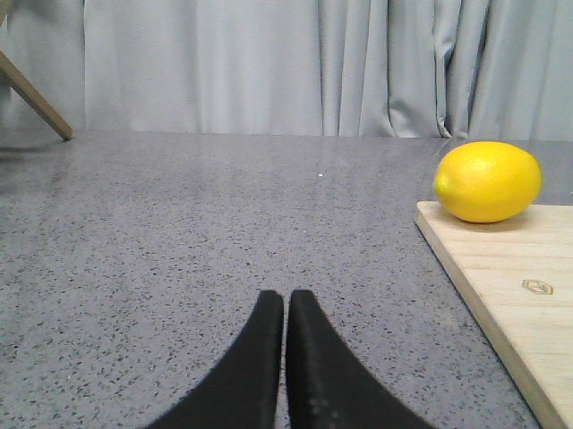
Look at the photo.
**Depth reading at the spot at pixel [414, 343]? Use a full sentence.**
The scene depth at the spot at pixel [414, 343] is 24.9 cm.

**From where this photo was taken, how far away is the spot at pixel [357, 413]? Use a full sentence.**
The depth of the spot at pixel [357, 413] is 6.4 cm.

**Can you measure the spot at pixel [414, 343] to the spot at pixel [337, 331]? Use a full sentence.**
distance from the spot at pixel [414, 343] to the spot at pixel [337, 331] is roughly 4.3 cm

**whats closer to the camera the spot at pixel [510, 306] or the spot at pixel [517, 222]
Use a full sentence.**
Comparing the spot at pixel [510, 306] and the spot at pixel [517, 222], the smaller distance from the camera belongs to the spot at pixel [510, 306].

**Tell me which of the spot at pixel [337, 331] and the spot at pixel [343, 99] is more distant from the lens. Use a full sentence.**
Of the spot at pixel [337, 331] and the spot at pixel [343, 99], the camera is farther from the spot at pixel [343, 99].

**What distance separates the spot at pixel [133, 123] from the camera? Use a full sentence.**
The spot at pixel [133, 123] appears at a camera distance of 70.2 cm.

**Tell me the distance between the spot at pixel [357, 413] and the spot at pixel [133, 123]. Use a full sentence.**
As the crow flies, the spot at pixel [357, 413] to the spot at pixel [133, 123] is 70.2 cm.

